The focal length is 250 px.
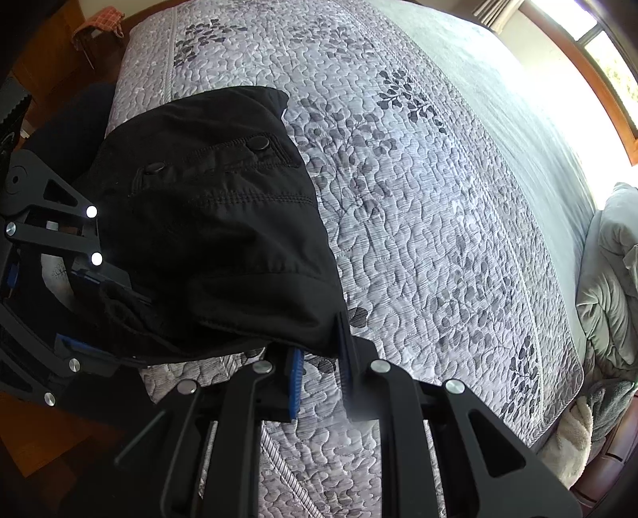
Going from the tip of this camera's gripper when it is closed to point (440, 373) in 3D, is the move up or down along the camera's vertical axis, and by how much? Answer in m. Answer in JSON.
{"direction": "down", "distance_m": 0.120}

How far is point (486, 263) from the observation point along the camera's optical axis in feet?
1.075

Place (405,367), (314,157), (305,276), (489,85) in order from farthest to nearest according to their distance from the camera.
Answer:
(489,85) → (314,157) → (405,367) → (305,276)

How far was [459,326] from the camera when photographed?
29.5 centimetres

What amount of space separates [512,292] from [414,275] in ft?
0.736

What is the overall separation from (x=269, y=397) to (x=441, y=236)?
1.060ft

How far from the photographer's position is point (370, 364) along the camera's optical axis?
0.074m

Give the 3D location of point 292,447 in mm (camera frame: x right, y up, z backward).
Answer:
(-35, -233, -234)

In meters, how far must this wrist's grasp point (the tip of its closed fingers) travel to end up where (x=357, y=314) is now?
0.149

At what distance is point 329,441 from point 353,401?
0.819 ft

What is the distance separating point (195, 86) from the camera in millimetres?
292

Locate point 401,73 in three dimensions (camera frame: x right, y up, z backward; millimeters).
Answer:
(173, 399, -392)

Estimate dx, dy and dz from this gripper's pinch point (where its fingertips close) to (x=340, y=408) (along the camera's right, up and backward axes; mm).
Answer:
(22, -139, -117)

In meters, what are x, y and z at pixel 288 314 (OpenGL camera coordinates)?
(-0.013, -0.022, -0.095)

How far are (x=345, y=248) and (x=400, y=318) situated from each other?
108 millimetres

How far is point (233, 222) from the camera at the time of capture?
10.8cm

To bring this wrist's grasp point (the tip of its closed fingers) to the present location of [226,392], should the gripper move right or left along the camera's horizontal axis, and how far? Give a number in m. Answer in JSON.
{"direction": "left", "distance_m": 0.029}

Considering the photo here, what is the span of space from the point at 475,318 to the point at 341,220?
24.5 cm

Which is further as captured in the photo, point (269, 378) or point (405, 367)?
point (405, 367)

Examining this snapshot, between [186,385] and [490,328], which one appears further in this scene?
[490,328]

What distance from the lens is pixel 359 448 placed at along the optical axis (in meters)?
0.237

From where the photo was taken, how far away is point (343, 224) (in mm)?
290

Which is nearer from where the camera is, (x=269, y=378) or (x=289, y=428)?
(x=269, y=378)

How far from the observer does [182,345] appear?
9.9cm

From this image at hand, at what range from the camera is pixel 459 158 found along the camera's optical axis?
0.367 m

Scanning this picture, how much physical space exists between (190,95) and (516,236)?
0.637 metres

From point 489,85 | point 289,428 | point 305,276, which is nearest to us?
point 305,276
